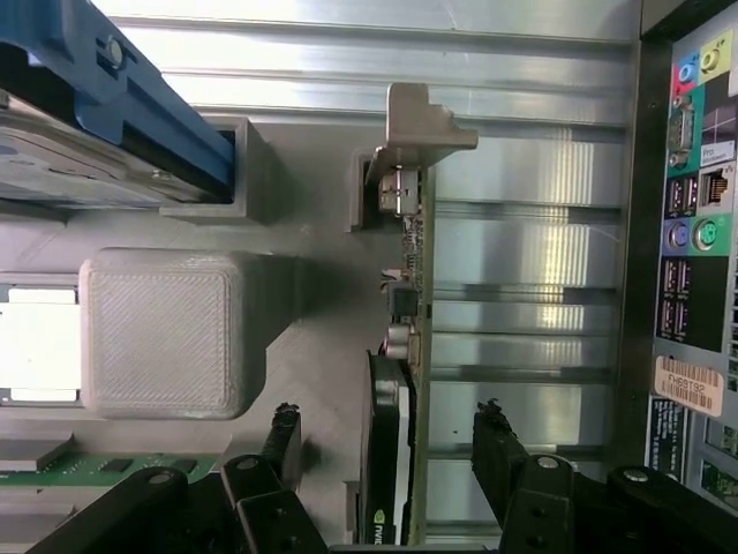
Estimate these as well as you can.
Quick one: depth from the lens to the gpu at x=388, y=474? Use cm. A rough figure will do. The gpu at x=388, y=474 appears at a camera distance of 14 centimetres.
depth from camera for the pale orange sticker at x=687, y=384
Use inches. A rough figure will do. Measured from the camera, the pale orange sticker at x=687, y=384 is 7 inches away.
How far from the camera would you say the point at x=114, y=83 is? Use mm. The range from the camera to the point at x=114, y=83 is 88 millimetres.
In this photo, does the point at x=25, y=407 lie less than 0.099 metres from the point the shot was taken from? No.
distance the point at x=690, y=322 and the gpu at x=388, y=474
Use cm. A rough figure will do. Taking depth into account, the point at x=690, y=322 and the gpu at x=388, y=474 are 14 centimetres apart.
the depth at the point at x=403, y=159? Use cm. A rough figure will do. In this image, the depth of the point at x=403, y=159 is roughly 12 centimetres.
